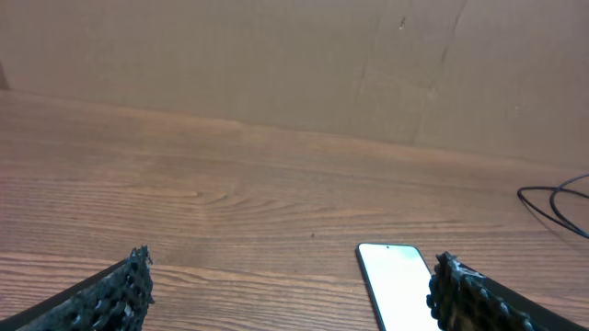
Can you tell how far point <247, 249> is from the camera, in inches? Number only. 12.6
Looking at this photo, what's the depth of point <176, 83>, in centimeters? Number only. 57.4
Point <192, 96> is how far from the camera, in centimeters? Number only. 58.7
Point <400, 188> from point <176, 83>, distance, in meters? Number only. 0.454
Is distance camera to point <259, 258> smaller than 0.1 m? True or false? false
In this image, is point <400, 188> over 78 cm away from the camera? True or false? false
